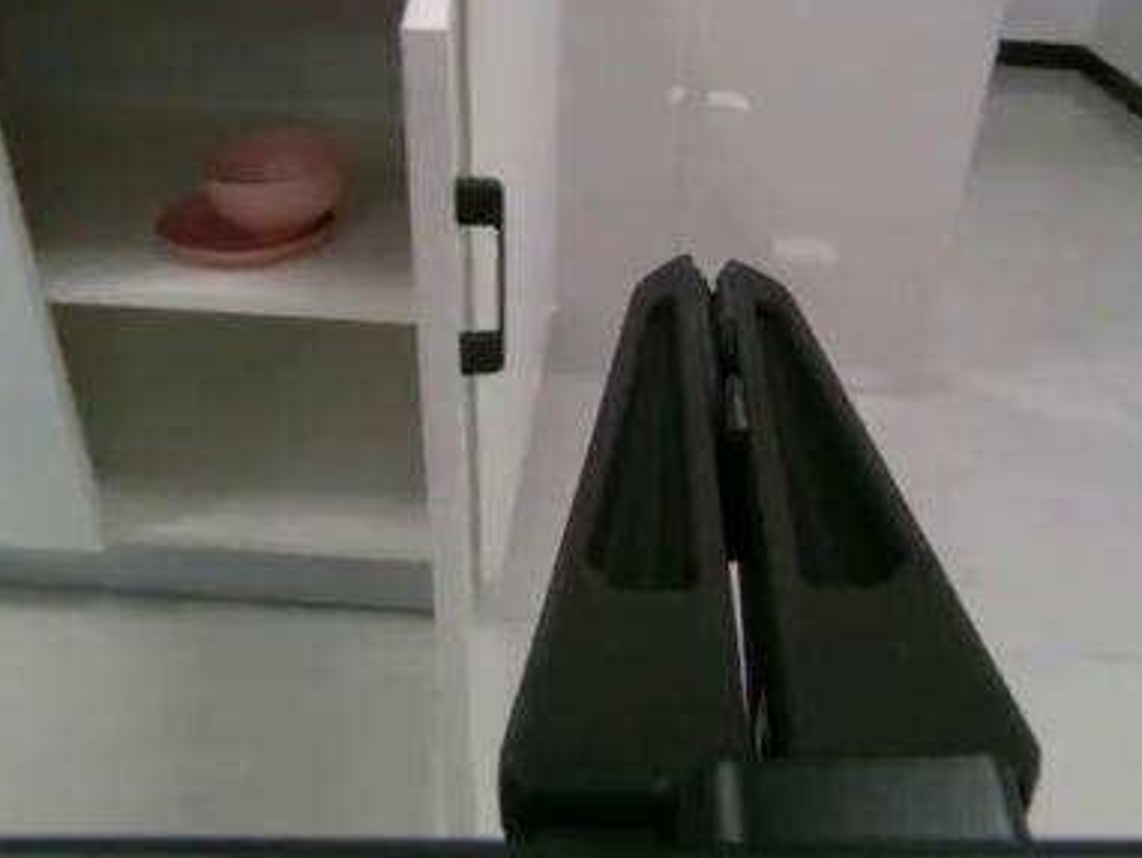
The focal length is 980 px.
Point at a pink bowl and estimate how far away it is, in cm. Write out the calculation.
Position in the image: (259, 187)
Opposite edges: (210, 203), (341, 160)
Apparent size = sqrt((341 - 210)**2 + (203 - 160)**2) = 138 px
Physical size ~ 13.0 cm
Depth = focal length * physical size / apparent size = 980 * 13.0 / 138 = 92.3 cm
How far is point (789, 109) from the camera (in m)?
1.35
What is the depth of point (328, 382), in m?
1.19
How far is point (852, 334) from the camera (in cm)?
148.0
